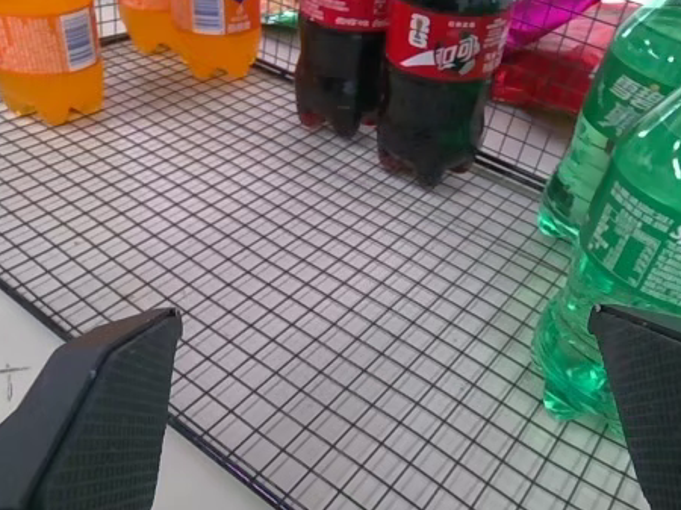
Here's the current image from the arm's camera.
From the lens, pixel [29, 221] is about 0.29 m away.
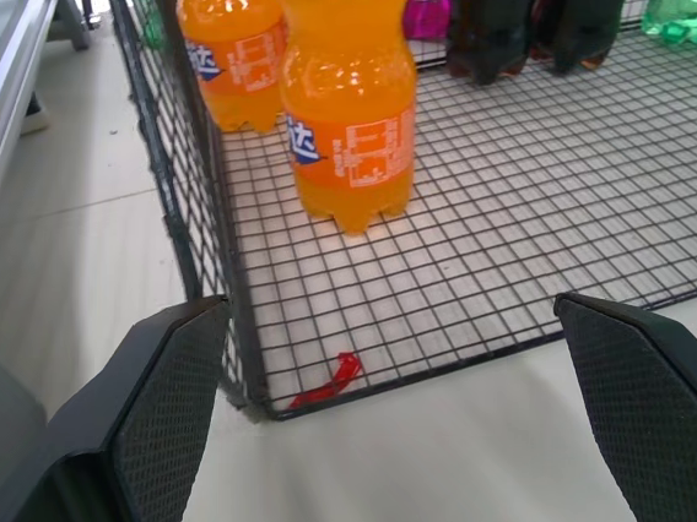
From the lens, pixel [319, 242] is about 0.25 m away.
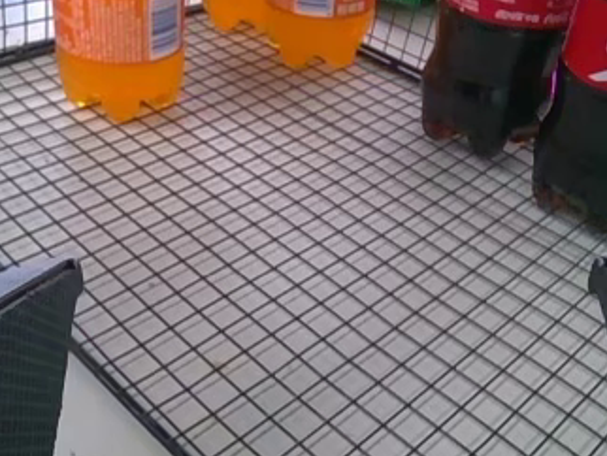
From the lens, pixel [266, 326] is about 0.26 m away.
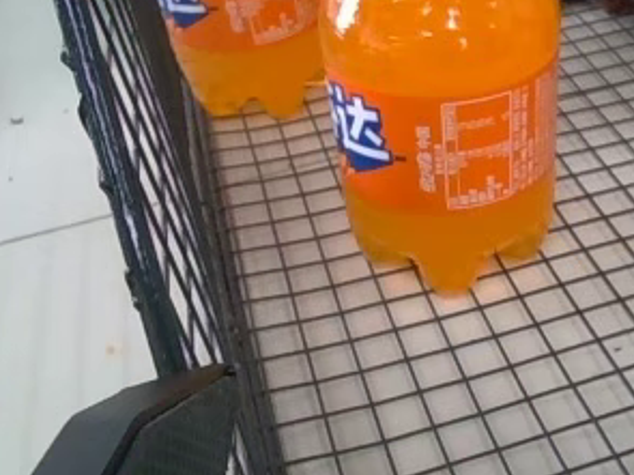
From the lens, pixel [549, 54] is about 0.21 m away.
